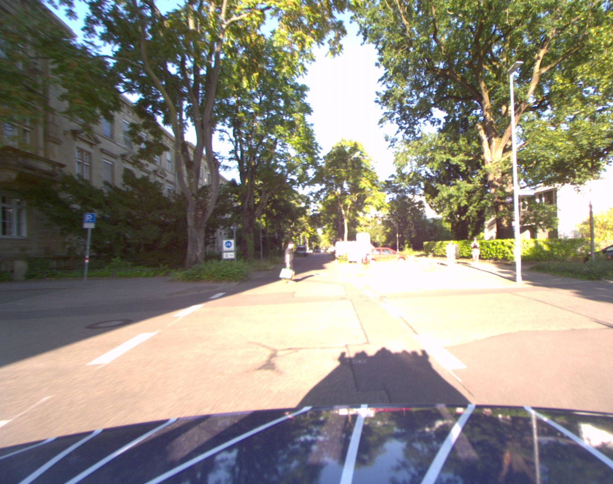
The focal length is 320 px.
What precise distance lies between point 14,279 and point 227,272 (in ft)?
38.6

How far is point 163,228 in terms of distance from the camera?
24305 mm

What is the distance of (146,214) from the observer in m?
20.3

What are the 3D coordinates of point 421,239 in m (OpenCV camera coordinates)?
(19.49, -0.33, 50.43)

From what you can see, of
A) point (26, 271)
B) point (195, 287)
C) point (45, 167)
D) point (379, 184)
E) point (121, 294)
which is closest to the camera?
point (121, 294)

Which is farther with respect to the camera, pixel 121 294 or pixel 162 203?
pixel 162 203

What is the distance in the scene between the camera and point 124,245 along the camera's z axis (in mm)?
21082

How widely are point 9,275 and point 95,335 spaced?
53.7 feet

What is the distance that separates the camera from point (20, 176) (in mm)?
21332

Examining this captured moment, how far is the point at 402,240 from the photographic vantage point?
5681 centimetres

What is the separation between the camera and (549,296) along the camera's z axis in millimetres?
8695

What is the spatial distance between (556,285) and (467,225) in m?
20.2

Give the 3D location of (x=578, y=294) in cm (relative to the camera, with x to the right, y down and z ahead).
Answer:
(875, 168, 874)

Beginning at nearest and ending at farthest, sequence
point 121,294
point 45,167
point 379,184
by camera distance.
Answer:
1. point 121,294
2. point 45,167
3. point 379,184

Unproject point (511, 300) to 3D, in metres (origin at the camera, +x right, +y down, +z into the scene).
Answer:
(6.01, 1.73, 8.27)

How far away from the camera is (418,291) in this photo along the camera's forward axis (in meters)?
11.6

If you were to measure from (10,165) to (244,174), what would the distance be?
43.3 ft

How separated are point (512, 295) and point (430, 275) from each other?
7.22 metres

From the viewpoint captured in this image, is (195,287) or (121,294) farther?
(195,287)

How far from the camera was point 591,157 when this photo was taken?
37.3ft

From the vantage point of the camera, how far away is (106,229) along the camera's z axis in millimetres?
19149

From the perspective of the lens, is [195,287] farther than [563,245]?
No

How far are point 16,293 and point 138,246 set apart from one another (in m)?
5.62
